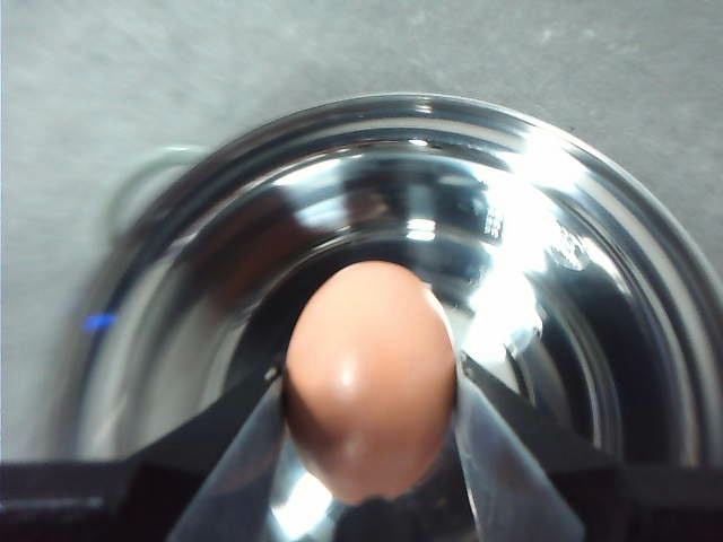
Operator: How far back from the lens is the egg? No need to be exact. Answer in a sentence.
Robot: The distance between the lens and the egg is 11 cm.
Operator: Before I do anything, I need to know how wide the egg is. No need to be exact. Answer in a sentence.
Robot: The true width of the egg is 4 cm.
